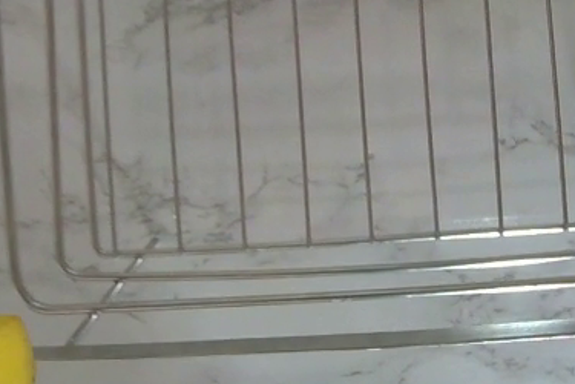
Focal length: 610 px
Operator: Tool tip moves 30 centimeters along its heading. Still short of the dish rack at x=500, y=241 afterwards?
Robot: No.
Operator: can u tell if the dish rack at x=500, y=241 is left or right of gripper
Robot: Right.
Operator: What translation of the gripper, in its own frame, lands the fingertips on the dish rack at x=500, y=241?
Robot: 8.5 centimeters to the right / 11.3 centimeters down / 18.1 centimeters forward.
